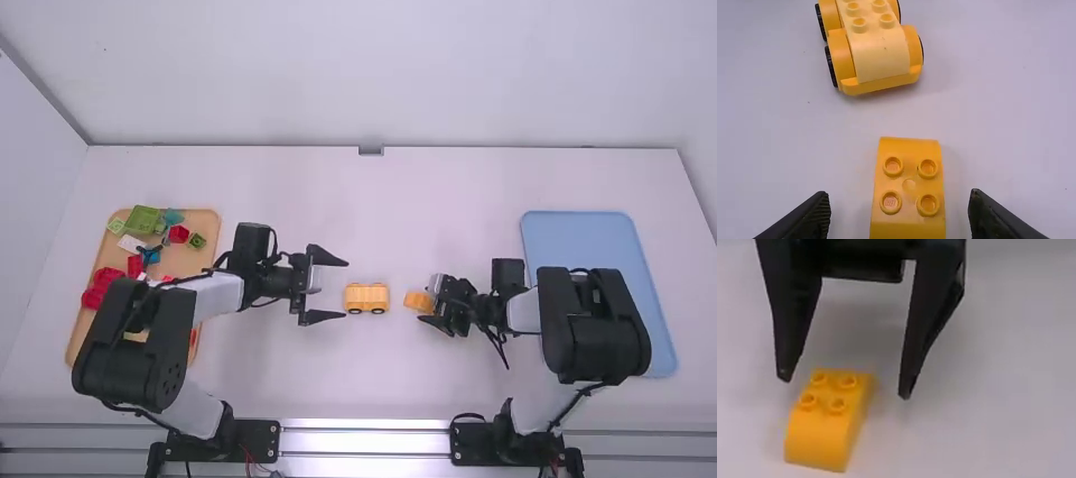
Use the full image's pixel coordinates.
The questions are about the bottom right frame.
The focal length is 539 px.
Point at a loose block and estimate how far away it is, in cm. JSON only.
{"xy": [829, 420], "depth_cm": 26.3}
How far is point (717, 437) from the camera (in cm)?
29.4
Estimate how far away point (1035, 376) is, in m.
0.298
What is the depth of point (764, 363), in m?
0.337
